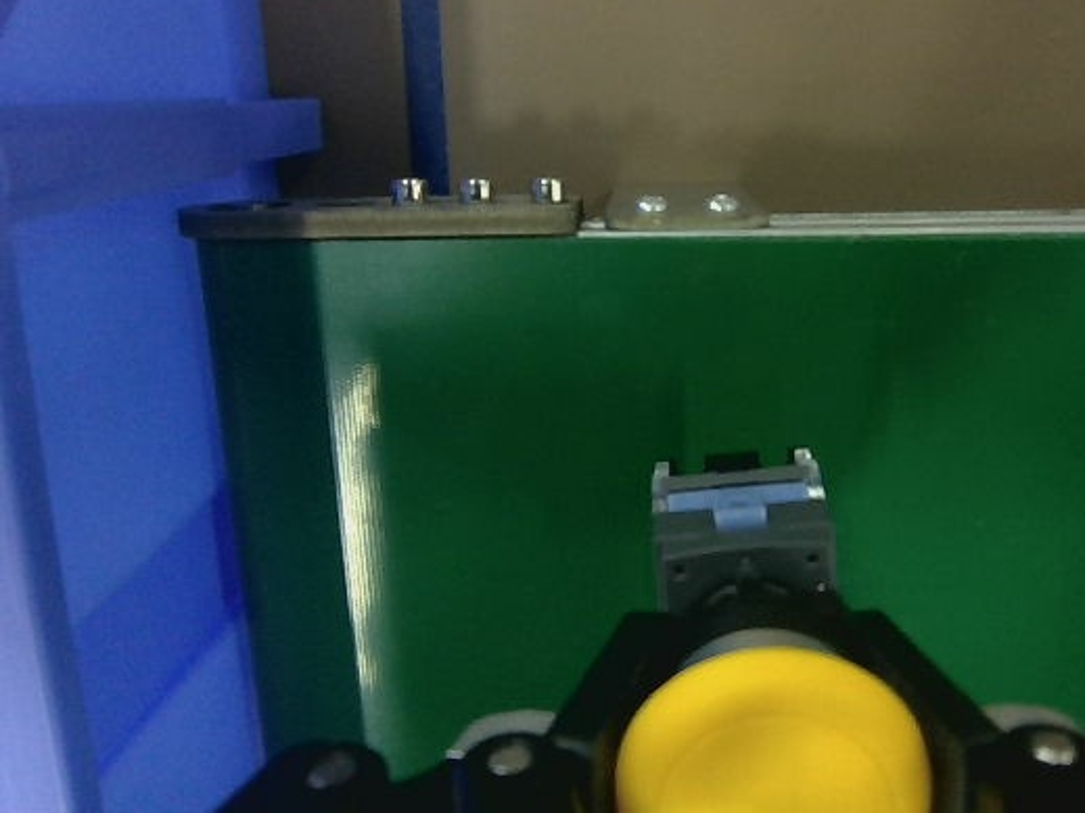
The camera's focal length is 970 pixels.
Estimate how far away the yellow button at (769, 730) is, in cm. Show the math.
Actual size ≈ 3.4 cm
Edge pixels: (628, 730), (918, 730)
Size in the image = 918 - 628 = 290 px
Distance = focal length · actual size / size in the image = 970 · 3.4 / 290 = 11.4 cm
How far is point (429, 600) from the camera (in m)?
0.212
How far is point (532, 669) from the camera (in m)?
0.216
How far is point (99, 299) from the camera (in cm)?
16.0
